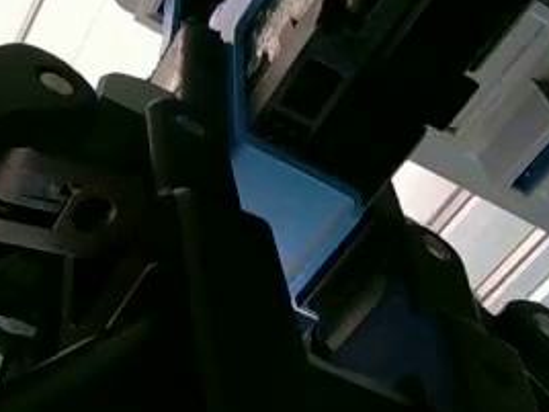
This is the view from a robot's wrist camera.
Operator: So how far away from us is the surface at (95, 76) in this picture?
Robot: Close to 29.6 cm.
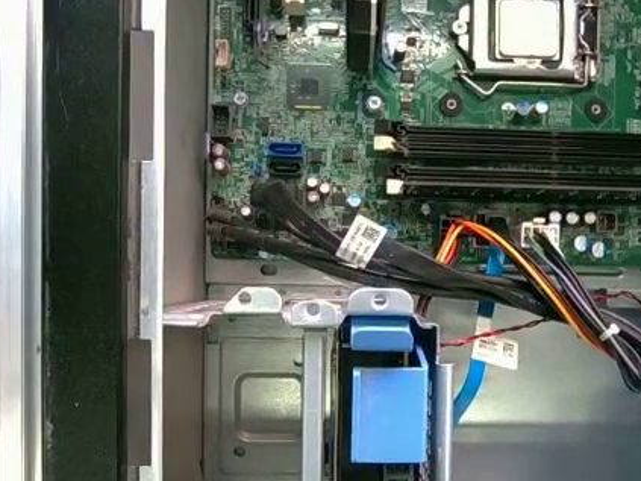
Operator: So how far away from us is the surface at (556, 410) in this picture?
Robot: Close to 31.1 cm.
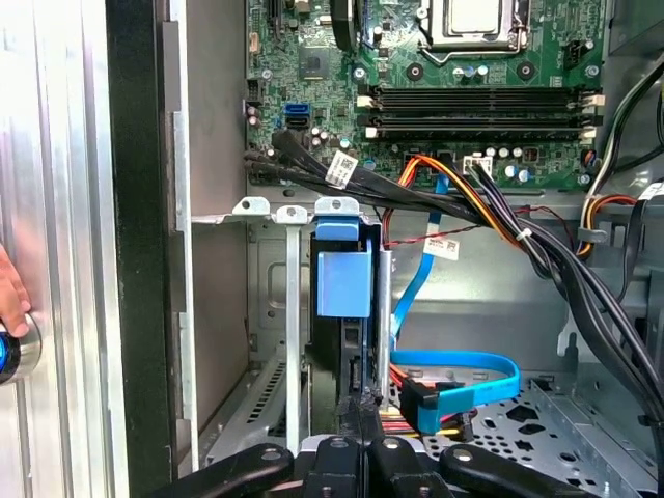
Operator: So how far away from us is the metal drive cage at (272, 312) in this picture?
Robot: Close to 32.7 cm.
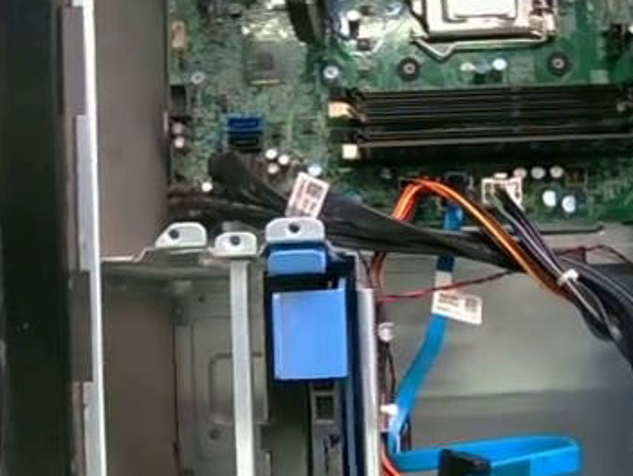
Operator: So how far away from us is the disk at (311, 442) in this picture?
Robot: Close to 21.6 cm.
